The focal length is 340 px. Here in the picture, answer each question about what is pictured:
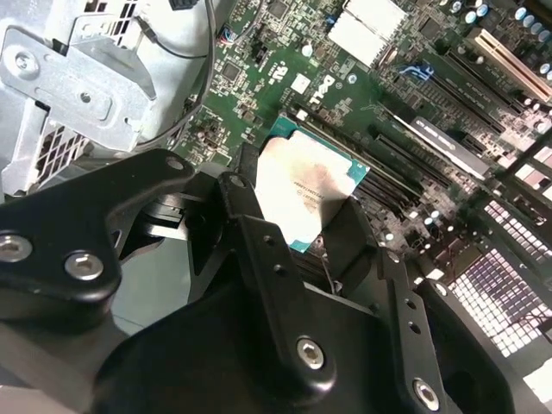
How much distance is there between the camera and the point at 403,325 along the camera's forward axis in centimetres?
8.3

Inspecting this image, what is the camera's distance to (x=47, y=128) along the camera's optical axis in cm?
22.4

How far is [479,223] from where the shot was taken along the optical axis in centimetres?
33.9

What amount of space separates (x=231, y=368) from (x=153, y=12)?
0.289 meters

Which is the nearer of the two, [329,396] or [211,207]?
[329,396]

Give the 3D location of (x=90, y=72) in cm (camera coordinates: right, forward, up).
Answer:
(-10.9, 20.0, 7.9)

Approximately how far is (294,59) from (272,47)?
20 millimetres

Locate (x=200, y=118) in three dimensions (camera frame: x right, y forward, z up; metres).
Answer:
(-0.065, 0.299, 0.076)

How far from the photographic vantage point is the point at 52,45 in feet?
0.643

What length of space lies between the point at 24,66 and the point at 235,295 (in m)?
0.211

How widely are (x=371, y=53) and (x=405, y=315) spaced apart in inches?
9.15

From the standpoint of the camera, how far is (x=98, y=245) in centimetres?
6.6

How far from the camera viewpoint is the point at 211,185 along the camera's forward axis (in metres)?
0.116

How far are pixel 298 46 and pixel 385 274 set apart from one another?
0.221m

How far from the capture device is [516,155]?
31.5 centimetres

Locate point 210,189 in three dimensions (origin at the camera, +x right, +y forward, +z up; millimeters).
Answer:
(-21, 113, 5)

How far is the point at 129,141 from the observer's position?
0.729 feet

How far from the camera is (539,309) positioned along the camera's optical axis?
25.8 centimetres

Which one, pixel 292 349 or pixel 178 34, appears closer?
pixel 292 349

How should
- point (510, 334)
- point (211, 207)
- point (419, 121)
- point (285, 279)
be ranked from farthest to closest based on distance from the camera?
point (510, 334), point (419, 121), point (211, 207), point (285, 279)

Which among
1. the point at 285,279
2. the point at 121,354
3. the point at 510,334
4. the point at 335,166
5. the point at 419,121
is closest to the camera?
the point at 121,354

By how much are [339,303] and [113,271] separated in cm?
5.6

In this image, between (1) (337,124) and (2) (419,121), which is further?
(1) (337,124)
